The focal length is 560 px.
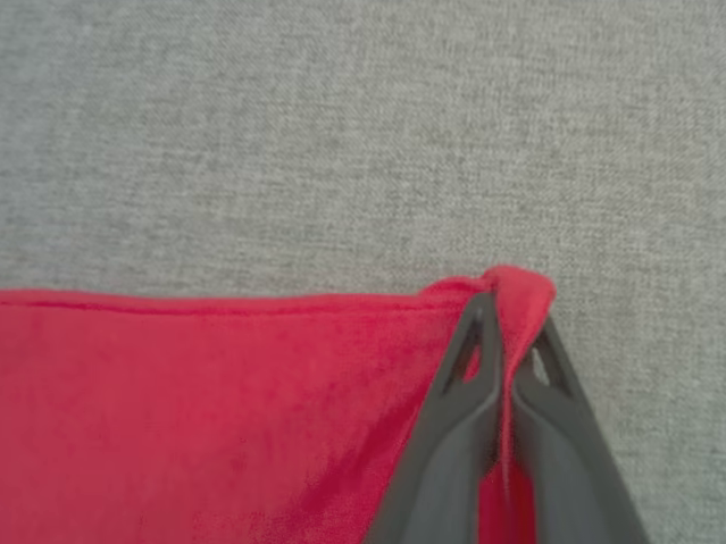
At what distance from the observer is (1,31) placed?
6.15 inches

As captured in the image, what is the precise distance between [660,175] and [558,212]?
0.96 inches

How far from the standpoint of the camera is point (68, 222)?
0.136 m

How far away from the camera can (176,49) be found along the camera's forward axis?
14.4cm

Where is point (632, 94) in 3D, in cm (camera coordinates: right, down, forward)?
(6.1, -4.1, 11.8)

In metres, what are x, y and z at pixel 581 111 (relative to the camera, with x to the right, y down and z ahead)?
(0.049, -0.036, 0.119)

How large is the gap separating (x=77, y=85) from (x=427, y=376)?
108 mm

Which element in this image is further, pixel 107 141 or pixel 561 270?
pixel 107 141

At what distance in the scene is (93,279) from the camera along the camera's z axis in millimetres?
131

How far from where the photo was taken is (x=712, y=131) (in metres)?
0.112

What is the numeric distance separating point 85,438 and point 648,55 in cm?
14.4

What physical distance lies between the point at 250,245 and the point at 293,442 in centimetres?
4.2

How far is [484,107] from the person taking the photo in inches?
4.88

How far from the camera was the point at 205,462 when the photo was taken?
4.44 inches

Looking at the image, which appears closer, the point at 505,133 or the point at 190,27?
the point at 505,133

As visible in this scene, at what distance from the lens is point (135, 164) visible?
0.137 meters

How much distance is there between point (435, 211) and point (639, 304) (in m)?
0.047

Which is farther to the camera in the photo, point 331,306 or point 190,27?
point 190,27

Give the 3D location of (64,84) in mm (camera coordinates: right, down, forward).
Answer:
(-69, -44, 147)

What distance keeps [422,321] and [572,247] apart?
35mm

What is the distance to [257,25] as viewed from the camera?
0.465ft
